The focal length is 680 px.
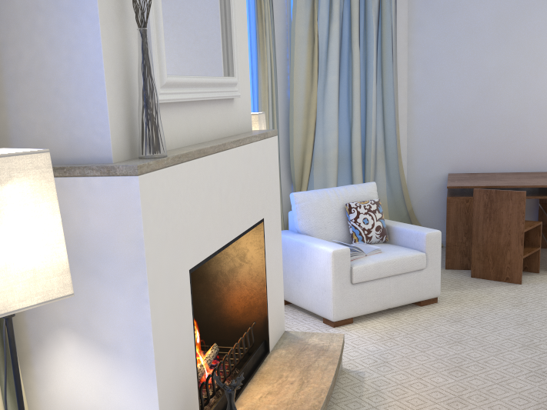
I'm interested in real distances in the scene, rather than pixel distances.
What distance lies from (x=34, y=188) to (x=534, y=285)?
3.80m

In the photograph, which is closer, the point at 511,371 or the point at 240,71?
the point at 240,71

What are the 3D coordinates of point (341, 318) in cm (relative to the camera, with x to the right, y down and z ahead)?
(38, 64, 379)

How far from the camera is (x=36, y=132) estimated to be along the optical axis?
1.86m

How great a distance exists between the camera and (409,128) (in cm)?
558

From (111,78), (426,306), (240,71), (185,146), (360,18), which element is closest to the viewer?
(111,78)

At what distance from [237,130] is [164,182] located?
40.3 inches

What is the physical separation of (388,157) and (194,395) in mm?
3610

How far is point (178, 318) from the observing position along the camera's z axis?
6.51 feet

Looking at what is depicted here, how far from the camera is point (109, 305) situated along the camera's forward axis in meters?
1.82

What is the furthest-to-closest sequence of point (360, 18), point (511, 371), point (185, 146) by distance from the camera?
point (360, 18) > point (511, 371) > point (185, 146)

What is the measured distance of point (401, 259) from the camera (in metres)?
3.95

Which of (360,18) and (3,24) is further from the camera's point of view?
(360,18)

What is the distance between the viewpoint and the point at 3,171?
1327 mm

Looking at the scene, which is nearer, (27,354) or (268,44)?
(27,354)

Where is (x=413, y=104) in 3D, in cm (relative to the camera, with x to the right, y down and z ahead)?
(111, -79, 554)

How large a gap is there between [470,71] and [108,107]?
417cm

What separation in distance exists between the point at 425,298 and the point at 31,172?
313cm

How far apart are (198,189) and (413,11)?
382cm

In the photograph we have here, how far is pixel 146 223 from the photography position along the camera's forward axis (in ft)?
5.83

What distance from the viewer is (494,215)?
4537 mm

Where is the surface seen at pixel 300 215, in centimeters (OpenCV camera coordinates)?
(16, 6, 413)

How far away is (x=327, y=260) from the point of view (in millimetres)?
3744
